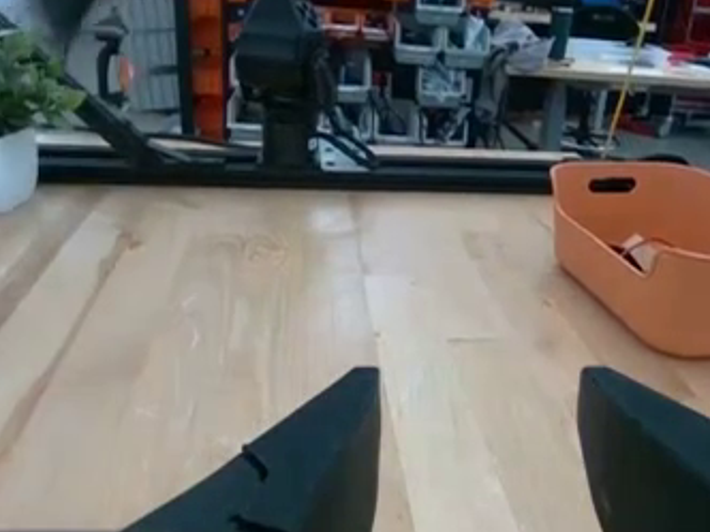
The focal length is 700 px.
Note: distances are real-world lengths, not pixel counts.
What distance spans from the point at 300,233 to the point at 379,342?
19.0cm

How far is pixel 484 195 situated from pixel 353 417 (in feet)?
2.176

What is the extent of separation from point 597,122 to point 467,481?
137.04 inches

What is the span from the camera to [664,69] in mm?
2282

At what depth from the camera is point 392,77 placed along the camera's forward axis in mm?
2219

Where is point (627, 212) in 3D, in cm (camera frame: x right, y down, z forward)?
(23.2, -4.5, 57.6)

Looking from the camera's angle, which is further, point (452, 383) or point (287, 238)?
point (287, 238)

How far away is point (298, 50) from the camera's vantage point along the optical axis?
66.1 cm

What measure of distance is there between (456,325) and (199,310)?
17.1 centimetres

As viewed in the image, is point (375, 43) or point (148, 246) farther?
point (375, 43)

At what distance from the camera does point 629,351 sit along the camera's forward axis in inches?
17.44

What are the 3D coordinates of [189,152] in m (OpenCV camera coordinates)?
(-0.172, -0.118, 0.746)

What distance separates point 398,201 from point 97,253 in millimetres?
285

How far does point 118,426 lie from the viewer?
0.357m

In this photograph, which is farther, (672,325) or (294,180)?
(294,180)

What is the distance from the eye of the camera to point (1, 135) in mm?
591

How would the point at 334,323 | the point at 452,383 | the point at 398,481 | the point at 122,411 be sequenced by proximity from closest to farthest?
the point at 398,481
the point at 122,411
the point at 452,383
the point at 334,323

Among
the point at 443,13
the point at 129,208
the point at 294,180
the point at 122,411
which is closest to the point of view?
the point at 122,411

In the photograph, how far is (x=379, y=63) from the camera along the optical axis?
2.196 metres

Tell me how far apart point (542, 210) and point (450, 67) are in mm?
1543

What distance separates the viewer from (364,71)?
2198 millimetres

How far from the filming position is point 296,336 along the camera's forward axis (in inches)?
17.55

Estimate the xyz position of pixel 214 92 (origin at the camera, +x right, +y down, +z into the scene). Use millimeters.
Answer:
(-472, -589, 2420)
